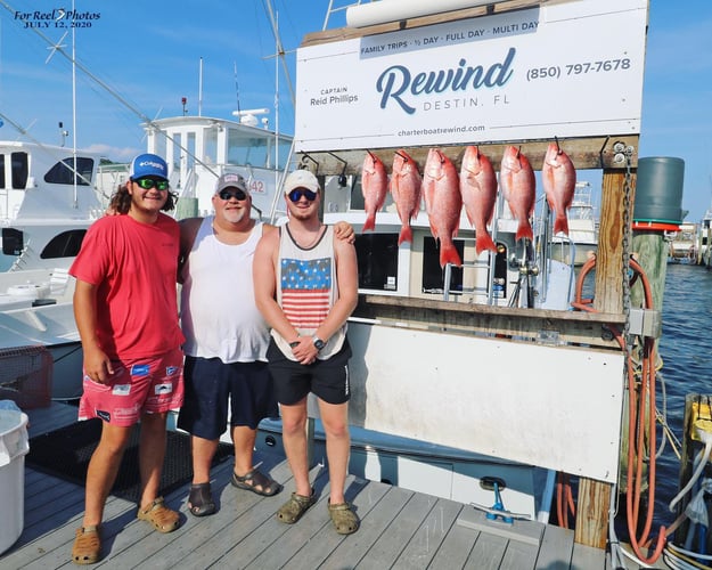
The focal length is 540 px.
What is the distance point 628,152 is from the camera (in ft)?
8.21

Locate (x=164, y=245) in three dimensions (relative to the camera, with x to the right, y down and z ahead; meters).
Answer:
(-0.88, -0.18, 2.47)

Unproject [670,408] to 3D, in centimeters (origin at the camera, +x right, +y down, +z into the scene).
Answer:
(541, 213, 925)

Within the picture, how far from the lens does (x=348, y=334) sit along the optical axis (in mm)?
3066

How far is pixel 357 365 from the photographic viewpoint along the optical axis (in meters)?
3.05

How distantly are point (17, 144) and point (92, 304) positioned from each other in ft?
35.4

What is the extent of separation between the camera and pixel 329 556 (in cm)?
242

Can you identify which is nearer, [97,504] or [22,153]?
[97,504]

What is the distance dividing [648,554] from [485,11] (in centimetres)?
287

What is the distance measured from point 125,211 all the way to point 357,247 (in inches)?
212

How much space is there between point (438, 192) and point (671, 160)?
114 inches

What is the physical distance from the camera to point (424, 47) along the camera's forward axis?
9.64ft

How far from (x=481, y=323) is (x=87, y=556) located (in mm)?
2115

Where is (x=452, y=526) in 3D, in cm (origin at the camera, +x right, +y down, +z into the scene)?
(49, 122, 272)

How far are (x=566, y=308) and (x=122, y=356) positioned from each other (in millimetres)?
6715

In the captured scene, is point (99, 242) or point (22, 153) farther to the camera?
point (22, 153)

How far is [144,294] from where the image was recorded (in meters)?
2.35

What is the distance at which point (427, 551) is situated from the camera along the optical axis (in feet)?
8.21

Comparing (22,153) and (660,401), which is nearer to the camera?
(660,401)

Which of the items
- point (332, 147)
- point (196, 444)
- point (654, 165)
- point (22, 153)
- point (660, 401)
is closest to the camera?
point (196, 444)

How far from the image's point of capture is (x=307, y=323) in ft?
8.32

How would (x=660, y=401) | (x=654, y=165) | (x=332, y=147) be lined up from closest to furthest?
(x=332, y=147)
(x=654, y=165)
(x=660, y=401)

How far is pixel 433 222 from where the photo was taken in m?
2.76
